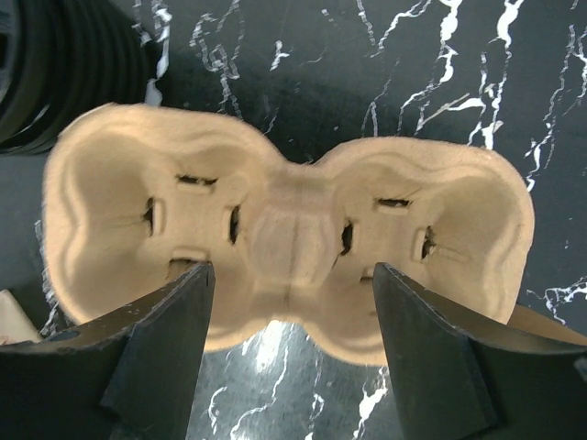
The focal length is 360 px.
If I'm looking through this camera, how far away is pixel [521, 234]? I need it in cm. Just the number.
15.9
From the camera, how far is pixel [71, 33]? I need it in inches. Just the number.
5.3
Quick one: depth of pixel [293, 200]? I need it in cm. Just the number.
15.6
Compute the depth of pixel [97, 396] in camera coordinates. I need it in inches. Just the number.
2.4
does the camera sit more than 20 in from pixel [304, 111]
no
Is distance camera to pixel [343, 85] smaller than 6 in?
no
